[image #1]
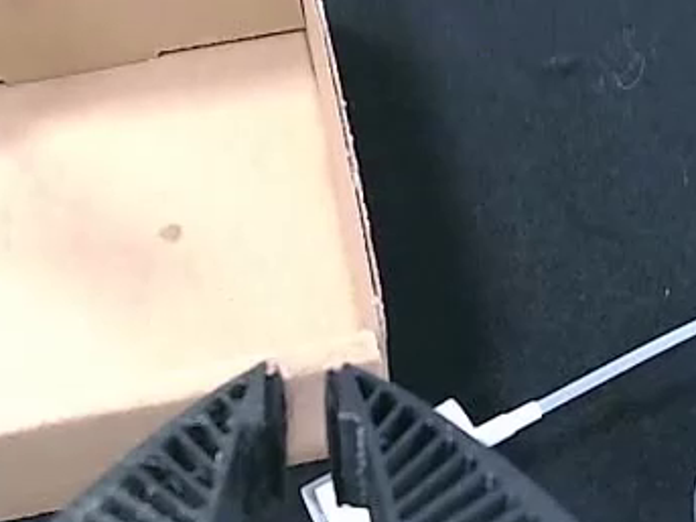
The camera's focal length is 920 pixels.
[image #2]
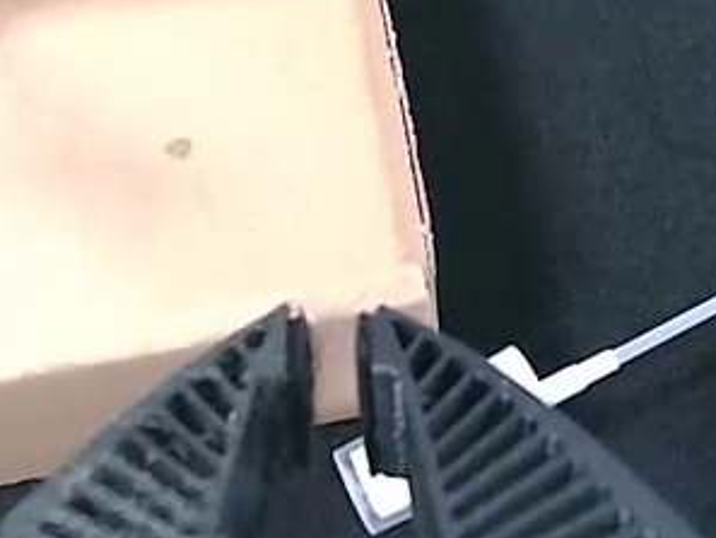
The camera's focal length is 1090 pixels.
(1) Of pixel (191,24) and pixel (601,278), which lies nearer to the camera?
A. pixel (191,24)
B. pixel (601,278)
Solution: B.
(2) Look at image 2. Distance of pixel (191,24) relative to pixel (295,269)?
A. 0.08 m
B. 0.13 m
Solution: A.
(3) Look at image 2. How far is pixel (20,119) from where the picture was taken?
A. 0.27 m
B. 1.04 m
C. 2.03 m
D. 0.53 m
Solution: A.
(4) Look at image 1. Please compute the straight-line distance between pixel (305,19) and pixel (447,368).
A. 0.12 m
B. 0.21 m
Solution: A.
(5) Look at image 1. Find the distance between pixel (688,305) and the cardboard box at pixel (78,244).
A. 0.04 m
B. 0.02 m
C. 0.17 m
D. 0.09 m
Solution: C.
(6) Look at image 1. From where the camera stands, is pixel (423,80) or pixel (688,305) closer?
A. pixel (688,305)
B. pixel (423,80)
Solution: A.
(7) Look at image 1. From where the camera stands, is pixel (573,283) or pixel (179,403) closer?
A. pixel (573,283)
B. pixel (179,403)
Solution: B.
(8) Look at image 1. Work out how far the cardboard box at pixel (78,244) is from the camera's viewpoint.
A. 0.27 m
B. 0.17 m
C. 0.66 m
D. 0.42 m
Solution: A.
